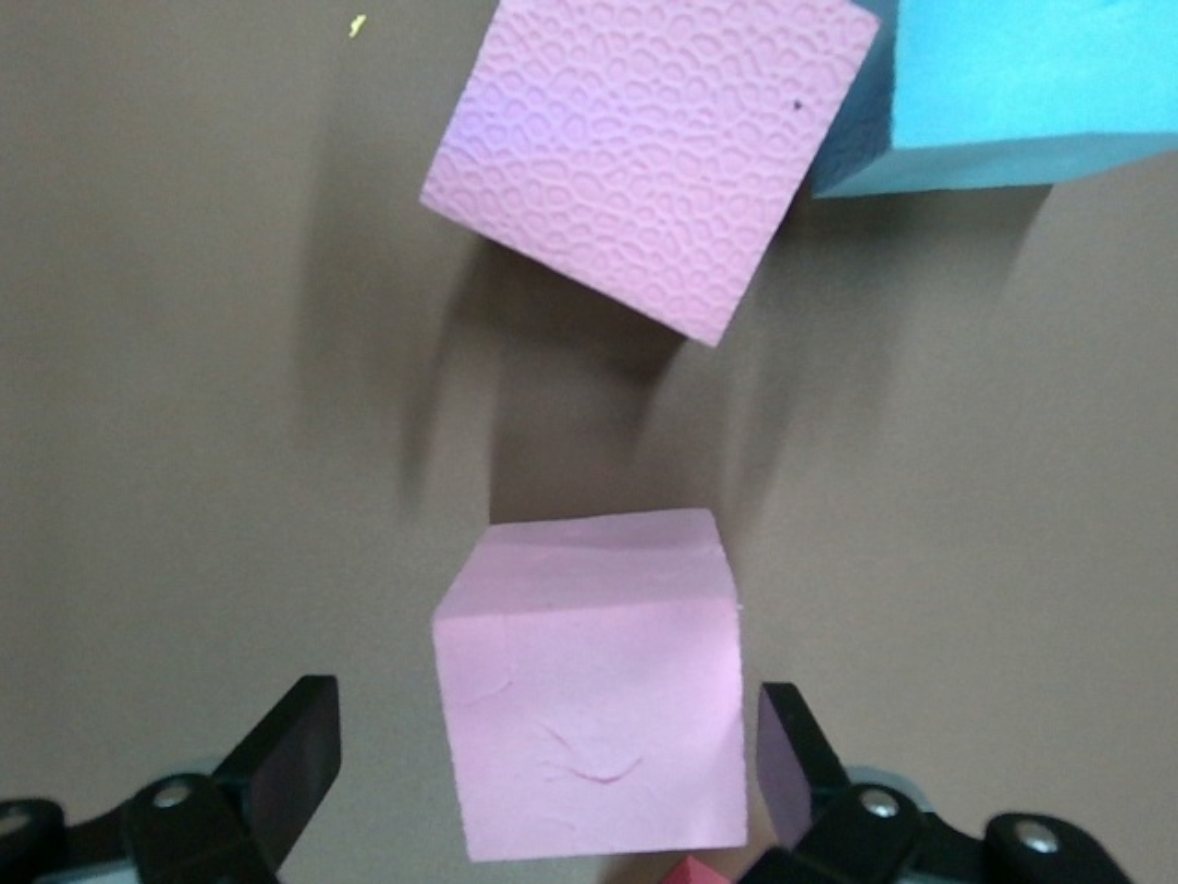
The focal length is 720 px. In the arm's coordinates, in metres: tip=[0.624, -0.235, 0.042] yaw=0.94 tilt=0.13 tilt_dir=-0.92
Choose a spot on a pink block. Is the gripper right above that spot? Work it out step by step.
Pink block: pixel (632, 142)
Going straight down, the gripper lands at: (550, 719)
Offset right in the image ~ 0.020 m
Offset up in the image ~ 0.120 m
Image right, in the arm's axes = (cos(yaw), sin(yaw)) = (cos(0.94), sin(0.94)) = (0.590, 0.808)
Image up, in the arm's axes = (-sin(yaw), cos(yaw)) = (-0.808, 0.590)
Move = offset right * image right + offset up * image up = 0.020 * (0.590, 0.808) + 0.120 * (-0.808, 0.590) = (-0.085, 0.087) m
Target = tip + move = (0.624, -0.235) + (-0.085, 0.087) = (0.539, -0.148) m
Distance to move = sqrt((-0.085)**2 + 0.087**2) = 0.122 m
Lined up (within 0.02 m)? 0.122 >= 0.02, so no
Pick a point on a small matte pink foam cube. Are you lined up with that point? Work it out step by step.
Small matte pink foam cube: pixel (586, 634)
Going straight down, the gripper lands at: (550, 719)
Offset right in the image ~ 0.010 m
Offset up in the image ~ 0.027 m
Image right, in the arm's axes = (cos(yaw), sin(yaw)) = (cos(0.94), sin(0.94)) = (0.590, 0.808)
Image up, in the arm's axes = (-sin(yaw), cos(yaw)) = (-0.808, 0.590)
Move = offset right * image right + offset up * image up = 0.010 * (0.590, 0.808) + 0.027 * (-0.808, 0.590) = (-0.016, 0.024) m
Target = tip + move = (0.624, -0.235) + (-0.016, 0.024) = (0.608, -0.211) m
Distance to move = sqrt((-0.016)**2 + 0.024**2) = 0.029 m
Lined up (within 0.02 m)? 0.029 >= 0.02, so no
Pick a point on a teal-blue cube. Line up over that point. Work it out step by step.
Teal-blue cube: pixel (976, 93)
Going straight down, the gripper lands at: (550, 719)
Offset right in the image ~ 0.079 m
Offset up in the image ~ 0.128 m
Image right, in the arm's axes = (cos(yaw), sin(yaw)) = (cos(0.94), sin(0.94)) = (0.590, 0.808)
Image up, in the arm's axes = (-sin(yaw), cos(yaw)) = (-0.808, 0.590)
Move = offset right * image right + offset up * image up = 0.079 * (0.590, 0.808) + 0.128 * (-0.808, 0.590) = (-0.057, 0.139) m
Target = tip + move = (0.624, -0.235) + (-0.057, 0.139) = (0.567, -0.096) m
Distance to move = sqrt((-0.057)**2 + 0.139**2) = 0.150 m
Lined up before the move (within 0.02 m)? 0.150 >= 0.02, so no
